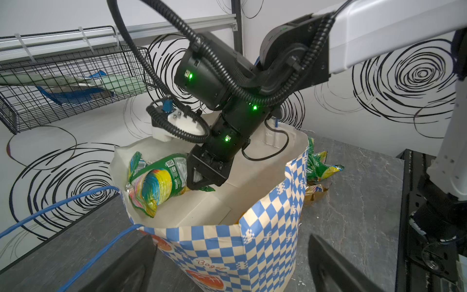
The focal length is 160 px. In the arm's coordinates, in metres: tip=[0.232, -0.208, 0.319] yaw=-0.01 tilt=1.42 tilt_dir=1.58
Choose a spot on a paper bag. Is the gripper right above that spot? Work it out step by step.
Paper bag: pixel (232, 257)
Going straight down, the gripper lands: below the image
Offset right in the image ≈ -0.005 m
Offset up in the image ≈ 0.023 m
Image right, in the arm's axes = (cos(yaw), sin(yaw)) = (cos(-0.01), sin(-0.01)) = (1.000, -0.010)
Image up, in the arm's axes = (-sin(yaw), cos(yaw)) = (0.010, 1.000)
Move = offset right * image right + offset up * image up = -0.005 * (1.000, -0.010) + 0.023 * (0.010, 1.000) = (-0.005, 0.023) m
New position = tip + move = (0.232, -0.208) + (-0.005, 0.023) = (0.227, -0.185) m
Length of the move = sqrt((-0.005)^2 + 0.023^2) = 0.024 m
Lined up (within 0.02 m)? 0.024 >= 0.02, so no
